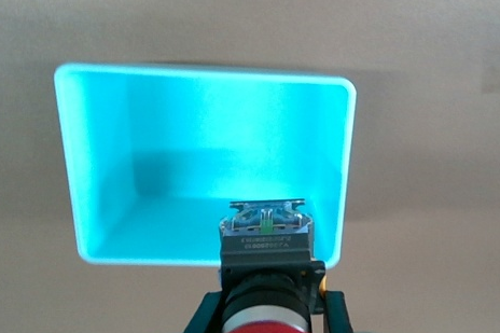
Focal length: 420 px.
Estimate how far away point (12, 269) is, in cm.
31.3
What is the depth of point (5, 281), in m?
0.317
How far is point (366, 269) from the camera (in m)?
0.329
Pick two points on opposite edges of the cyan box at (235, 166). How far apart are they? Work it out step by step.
True size ~ 14.6 cm
Edge pixels: (66, 163), (347, 168)
Apparent size = sqrt((347 - 66)**2 + (168 - 163)**2) = 281 px
